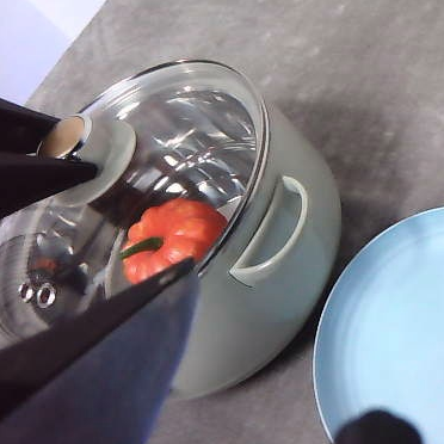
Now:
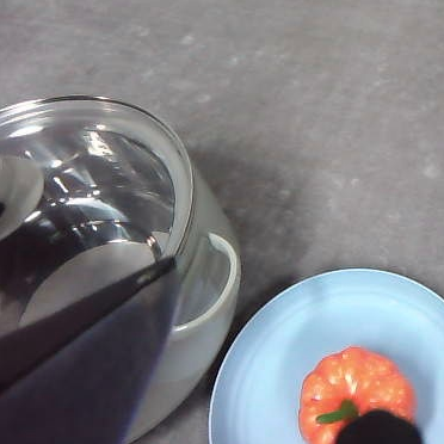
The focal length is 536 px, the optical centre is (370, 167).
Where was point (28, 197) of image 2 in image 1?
[122, 155]
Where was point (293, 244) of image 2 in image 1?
[396, 185]
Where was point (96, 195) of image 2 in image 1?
[212, 153]
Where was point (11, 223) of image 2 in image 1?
[109, 180]
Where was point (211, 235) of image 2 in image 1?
[285, 178]
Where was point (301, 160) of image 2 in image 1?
[405, 99]
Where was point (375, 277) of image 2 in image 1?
out of view
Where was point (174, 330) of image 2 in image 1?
[251, 270]
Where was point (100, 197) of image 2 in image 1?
[216, 154]
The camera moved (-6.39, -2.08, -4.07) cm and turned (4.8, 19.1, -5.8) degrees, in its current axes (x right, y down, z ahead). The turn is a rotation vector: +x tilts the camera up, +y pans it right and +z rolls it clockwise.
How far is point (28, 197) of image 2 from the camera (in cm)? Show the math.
In image 1: (122, 155)
Lens distortion: small
Without the rotation = (122, 155) rotated by (-4.8, -19.1, 5.8) degrees = (-145, 161)
Parallax in x = -145 - 28 = -173 px
Pixels from centre = -145 - 370 = -515 px
Depth = (focal length × move right - pixels from centre × move ahead) / parallax = (536 × (-6.39) - (-515) × (-4.07)) / (-173) = (-3425.04 - 2096.05) / (-173) = -5521.09 / (-173) = 31.9 cm
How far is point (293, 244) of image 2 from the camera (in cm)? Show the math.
In image 1: (396, 185)
Lens distortion: small
Without the rotation = (396, 185) rotated by (-4.8, -19.1, 5.8) degrees = (208, 225)
Parallax in x = 208 - 293 = -85 px
Pixels from centre = 208 - 370 = -162 px
Depth = (focal length × move right - pixels from centre × move ahead) / parallax = (536 × (-6.39) - (-162) × (-4.07)) / (-85) = (-3425.04 - 659.34) / (-85) = -4084.38 / (-85) = 48.1 cm
